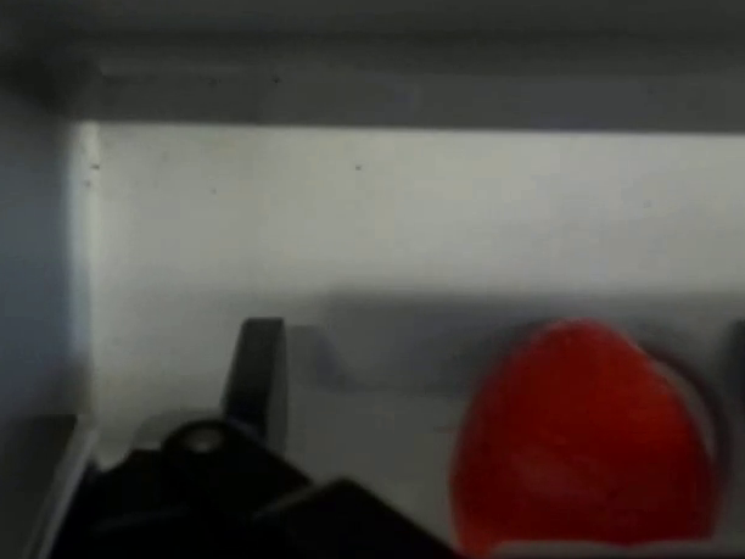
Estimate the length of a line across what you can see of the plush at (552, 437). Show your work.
Real size: about 4.0 cm
Edge pixels: (456, 446), (703, 424)
Size in pixels = sqrt((703 - 456)^2 + (446 - 424)^2) = 248 px
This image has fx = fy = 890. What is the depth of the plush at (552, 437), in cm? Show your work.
Depth = focal length * real size / size in pixels = 890 * 4.0 / 248 = 14.4 cm
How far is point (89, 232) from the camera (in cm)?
17.8
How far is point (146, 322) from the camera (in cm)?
17.8
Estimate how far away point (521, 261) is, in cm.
16.4
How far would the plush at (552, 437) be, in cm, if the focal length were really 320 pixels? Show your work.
Depth = focal length * real size / size in pixels = 320 * 4.0 / 248 = 5.2 cm
